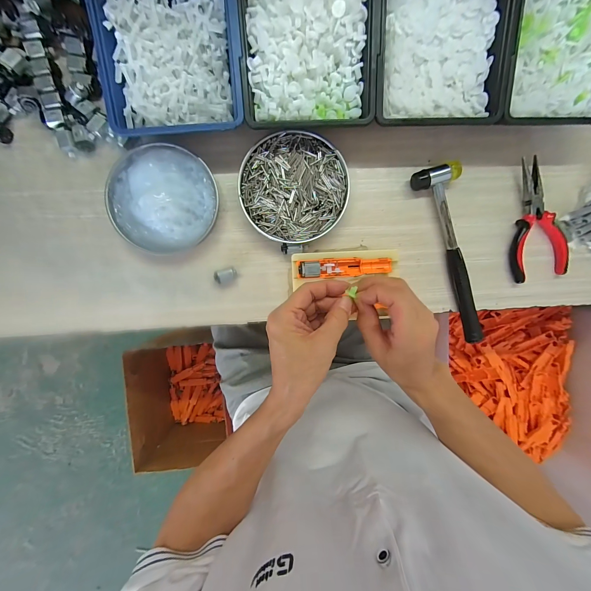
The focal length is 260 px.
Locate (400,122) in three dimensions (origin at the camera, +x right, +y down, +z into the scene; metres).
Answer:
(0.118, -0.195, 0.296)

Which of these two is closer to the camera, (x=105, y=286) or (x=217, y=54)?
(x=217, y=54)

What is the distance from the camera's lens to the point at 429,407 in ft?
0.94

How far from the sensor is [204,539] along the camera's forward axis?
10.50 inches

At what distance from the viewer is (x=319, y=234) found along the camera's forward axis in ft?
1.10

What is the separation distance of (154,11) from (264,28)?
0.406 ft

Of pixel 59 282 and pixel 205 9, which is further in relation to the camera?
pixel 59 282

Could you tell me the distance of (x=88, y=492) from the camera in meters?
1.05

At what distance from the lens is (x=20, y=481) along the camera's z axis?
1078 millimetres

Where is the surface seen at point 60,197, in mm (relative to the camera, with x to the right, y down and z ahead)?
(-307, -128, 343)

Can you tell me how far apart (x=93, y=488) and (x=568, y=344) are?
1.59 meters

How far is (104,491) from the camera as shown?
1032 mm

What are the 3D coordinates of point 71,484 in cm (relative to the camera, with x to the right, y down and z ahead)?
(-93.1, 78.5, 109.2)

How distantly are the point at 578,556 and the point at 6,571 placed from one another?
1893 millimetres

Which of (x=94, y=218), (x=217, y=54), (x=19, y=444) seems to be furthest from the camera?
(x=19, y=444)

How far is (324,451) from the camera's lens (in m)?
0.34

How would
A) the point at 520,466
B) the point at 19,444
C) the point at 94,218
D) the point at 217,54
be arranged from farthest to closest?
the point at 19,444, the point at 94,218, the point at 217,54, the point at 520,466

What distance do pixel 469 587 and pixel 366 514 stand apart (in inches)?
3.01

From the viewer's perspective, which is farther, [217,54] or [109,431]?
[109,431]

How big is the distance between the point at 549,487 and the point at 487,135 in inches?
16.71

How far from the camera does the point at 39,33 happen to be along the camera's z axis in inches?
12.42

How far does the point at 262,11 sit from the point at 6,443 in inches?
64.15

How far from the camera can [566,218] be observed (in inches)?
14.07
